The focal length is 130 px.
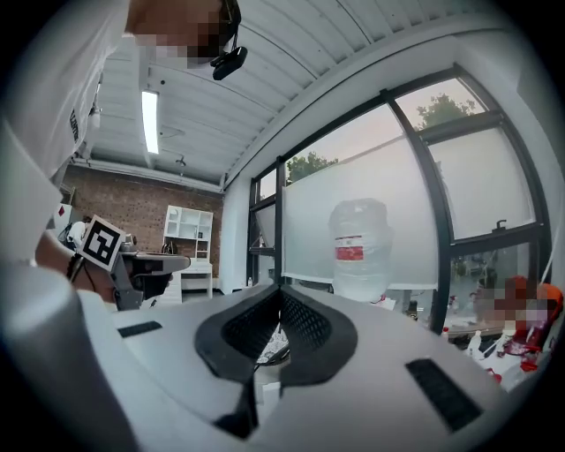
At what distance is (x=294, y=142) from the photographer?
5.809 ft

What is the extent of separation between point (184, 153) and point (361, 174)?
10.000 ft

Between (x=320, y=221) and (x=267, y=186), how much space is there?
1.431 m

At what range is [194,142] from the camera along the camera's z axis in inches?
76.52

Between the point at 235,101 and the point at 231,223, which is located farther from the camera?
the point at 231,223

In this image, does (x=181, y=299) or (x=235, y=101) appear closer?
(x=235, y=101)

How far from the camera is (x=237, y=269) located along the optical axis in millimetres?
2306

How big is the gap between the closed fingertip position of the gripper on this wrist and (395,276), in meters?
1.150

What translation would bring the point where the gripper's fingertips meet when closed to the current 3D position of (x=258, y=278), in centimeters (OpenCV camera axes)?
(-45.3, 103.7, 229.3)

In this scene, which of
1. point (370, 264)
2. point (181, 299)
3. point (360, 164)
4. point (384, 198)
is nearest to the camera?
point (370, 264)

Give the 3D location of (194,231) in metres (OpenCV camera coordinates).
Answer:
(-1.977, 0.233, 2.682)

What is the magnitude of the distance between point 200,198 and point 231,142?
1.721 metres

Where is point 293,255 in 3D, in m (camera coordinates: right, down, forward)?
(0.143, 0.438, 1.669)

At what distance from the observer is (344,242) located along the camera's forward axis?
1.743ft

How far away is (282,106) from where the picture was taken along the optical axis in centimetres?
143.5

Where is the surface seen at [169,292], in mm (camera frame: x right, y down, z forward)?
(-2042, 1297, 1816)

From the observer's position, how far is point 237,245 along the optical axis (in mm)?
2390

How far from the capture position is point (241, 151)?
2325mm

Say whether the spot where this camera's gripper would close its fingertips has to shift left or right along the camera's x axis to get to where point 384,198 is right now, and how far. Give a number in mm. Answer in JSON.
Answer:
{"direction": "right", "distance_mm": 835}

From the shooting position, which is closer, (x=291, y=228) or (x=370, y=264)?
(x=370, y=264)

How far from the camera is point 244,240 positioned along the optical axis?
2.479 m

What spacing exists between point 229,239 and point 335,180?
89.54 inches

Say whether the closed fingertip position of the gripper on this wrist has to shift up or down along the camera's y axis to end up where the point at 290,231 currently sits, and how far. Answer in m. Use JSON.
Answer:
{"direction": "down", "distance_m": 0.084}

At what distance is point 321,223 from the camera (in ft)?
4.574

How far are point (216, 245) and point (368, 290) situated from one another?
333.8 centimetres

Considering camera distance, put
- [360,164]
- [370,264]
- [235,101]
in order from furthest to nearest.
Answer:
[235,101], [360,164], [370,264]

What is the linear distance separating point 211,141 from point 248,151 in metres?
0.697
